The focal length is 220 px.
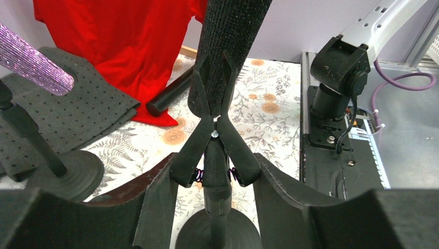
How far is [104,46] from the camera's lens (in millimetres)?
573

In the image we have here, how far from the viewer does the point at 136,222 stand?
6.4 centimetres

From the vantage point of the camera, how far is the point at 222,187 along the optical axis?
11.8 centimetres

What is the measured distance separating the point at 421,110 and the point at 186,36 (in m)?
0.683

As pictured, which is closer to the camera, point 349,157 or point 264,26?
point 349,157

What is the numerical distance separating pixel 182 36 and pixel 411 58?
64.0cm

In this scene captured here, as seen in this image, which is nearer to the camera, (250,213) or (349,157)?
(250,213)

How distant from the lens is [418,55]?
2.000 feet

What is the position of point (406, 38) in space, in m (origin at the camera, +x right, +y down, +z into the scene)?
(0.510, -0.243, 0.603)

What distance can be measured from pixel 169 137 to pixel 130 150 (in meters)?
0.074

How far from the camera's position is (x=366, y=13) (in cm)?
36.6

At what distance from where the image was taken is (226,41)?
14.6 centimetres

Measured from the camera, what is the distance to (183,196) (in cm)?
33.6

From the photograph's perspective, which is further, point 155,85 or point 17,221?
point 155,85

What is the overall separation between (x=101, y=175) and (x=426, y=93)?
0.725 metres

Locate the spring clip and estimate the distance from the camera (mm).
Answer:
(213, 137), 120 mm

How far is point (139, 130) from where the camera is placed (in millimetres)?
443

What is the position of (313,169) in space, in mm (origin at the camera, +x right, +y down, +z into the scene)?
(155, 70, 369)
